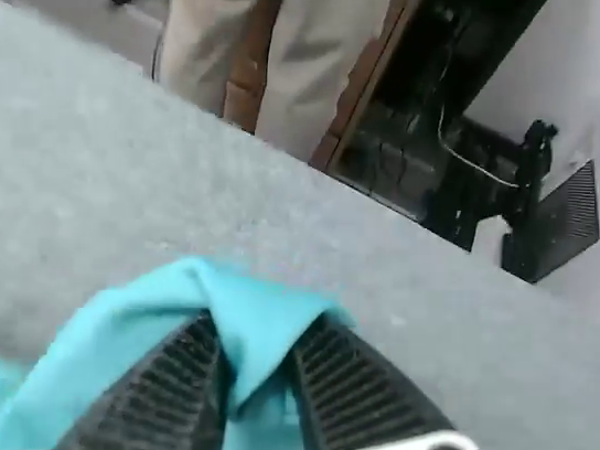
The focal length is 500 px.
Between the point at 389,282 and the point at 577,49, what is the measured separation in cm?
108.3

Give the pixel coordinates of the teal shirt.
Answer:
[226, 302]

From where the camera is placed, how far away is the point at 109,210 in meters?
0.407

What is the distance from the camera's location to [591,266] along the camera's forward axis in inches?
37.96

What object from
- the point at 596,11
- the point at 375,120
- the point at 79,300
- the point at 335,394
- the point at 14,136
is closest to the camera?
the point at 335,394

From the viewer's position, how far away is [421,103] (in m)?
1.481

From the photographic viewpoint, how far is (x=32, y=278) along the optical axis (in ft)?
1.170

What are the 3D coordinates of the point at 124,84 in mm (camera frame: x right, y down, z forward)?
(-169, -135, 485)

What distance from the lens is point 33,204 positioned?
1.290 feet

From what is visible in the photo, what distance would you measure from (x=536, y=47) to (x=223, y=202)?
3.818 feet

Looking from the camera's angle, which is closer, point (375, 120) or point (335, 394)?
point (335, 394)

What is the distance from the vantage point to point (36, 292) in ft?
1.152

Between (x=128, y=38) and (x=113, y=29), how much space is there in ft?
0.176

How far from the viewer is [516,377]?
40.6 cm

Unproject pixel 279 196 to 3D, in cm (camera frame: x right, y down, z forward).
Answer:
(-1.8, -2.5, 45.2)

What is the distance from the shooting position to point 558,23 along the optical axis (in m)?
1.219

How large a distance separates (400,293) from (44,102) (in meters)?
0.357

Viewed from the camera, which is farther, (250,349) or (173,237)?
(173,237)
